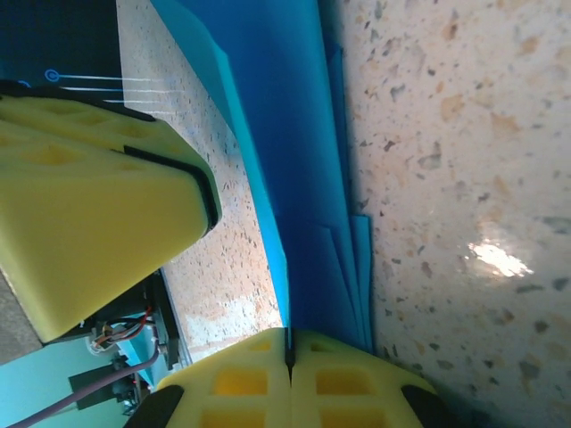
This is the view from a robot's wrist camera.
- Depth of the paper plane at (299,178) from the viewer? Measure in inches. Just the number.
= 3.5
- What's the depth to pixel (365,170)? Measure in inches. Just the number.
= 2.9
- Quick one: depth of pixel (391,51)? Measure in inches. Just the number.
= 2.5
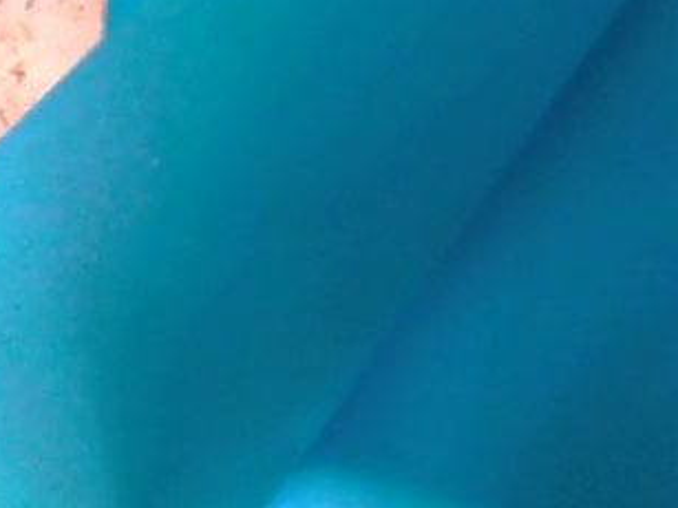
- Depth of the paper at (475,206) from the viewer? Measure in inches. Just the number.
= 3.6
- What's the depth to pixel (232,91)? Measure in inches. Just the number.
= 3.8
- Quick one: depth of pixel (522,343)? Measure in inches. Just the number.
= 3.5
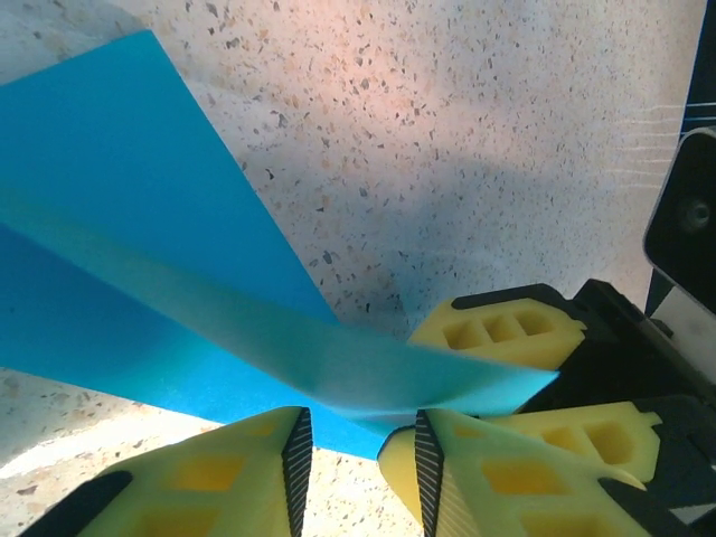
- Depth of the paper at (135,224) from the viewer? Measure in inches. Just the number.
= 3.8
- What's the depth to pixel (448,165)? Measure in inches. Just the number.
= 7.2
- Quick one: depth of pixel (611,380)? Measure in inches. Just the number.
= 5.5
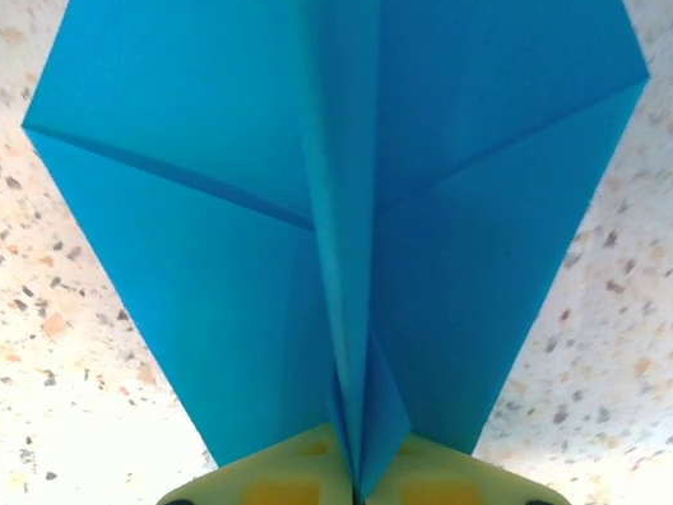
- Depth of pixel (193,168) from the viewer? Measure in inches. Just the number.
= 3.3
- What's the depth to pixel (255,63)? Measure in inches. Just the number.
= 3.2
- Quick one: depth of pixel (541,472)? Measure in inches. Just the number.
= 4.3
